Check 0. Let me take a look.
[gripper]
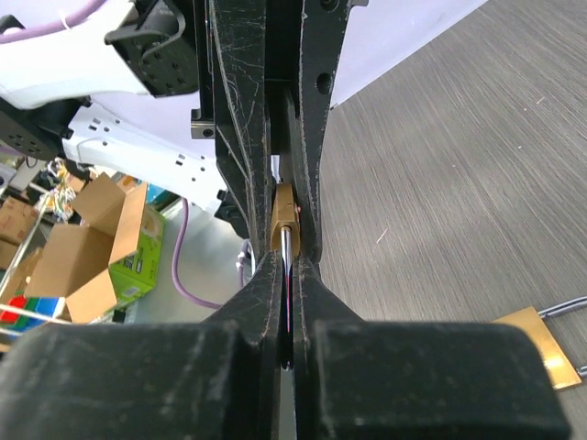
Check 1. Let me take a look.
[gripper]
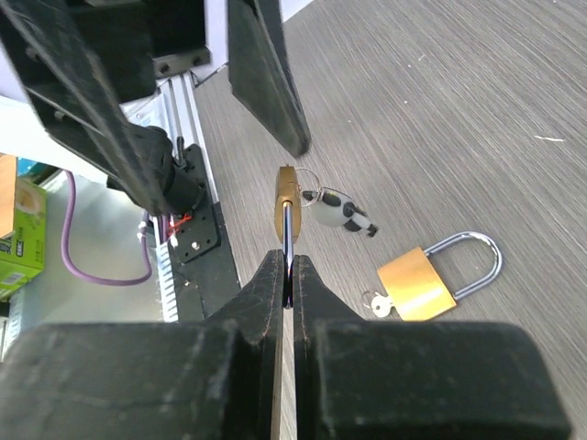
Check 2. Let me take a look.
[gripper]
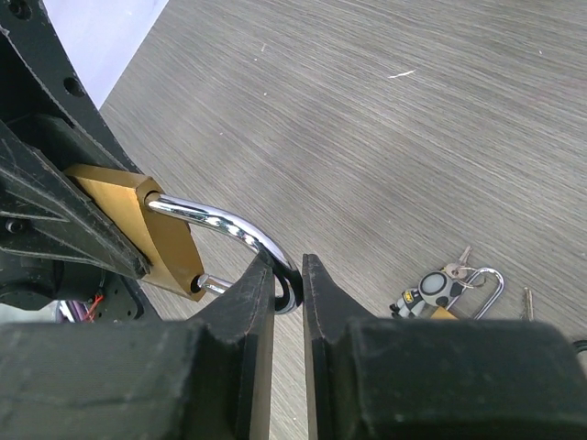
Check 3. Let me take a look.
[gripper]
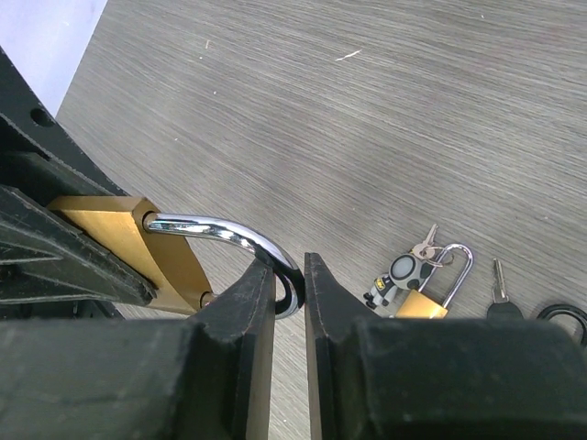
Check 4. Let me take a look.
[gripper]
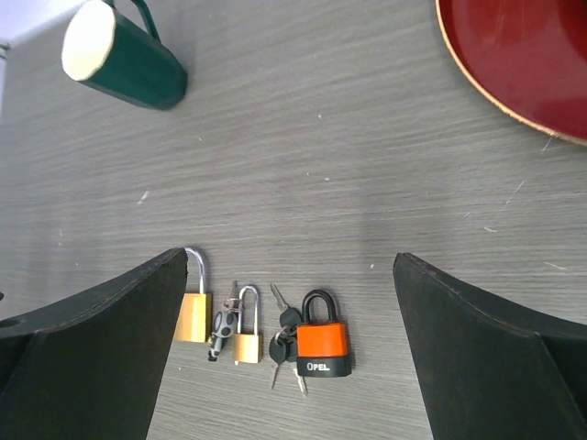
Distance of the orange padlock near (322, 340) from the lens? about 30.1 cm
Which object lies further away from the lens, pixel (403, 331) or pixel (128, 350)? pixel (403, 331)
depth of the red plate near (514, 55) about 26.8 cm
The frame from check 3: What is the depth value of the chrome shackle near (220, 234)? about 12.0 cm
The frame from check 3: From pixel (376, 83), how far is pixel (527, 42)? about 11.5 cm
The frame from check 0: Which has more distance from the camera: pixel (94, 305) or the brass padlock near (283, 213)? pixel (94, 305)
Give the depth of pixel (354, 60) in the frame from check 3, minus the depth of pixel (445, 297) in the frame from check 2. 6.6 cm
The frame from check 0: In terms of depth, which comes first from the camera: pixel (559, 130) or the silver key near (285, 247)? the silver key near (285, 247)
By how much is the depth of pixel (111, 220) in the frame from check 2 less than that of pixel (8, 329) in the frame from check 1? 51.2 cm
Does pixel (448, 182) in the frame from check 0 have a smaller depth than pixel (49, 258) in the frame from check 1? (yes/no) yes
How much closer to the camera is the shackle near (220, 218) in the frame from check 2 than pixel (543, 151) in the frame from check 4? 14.1 cm
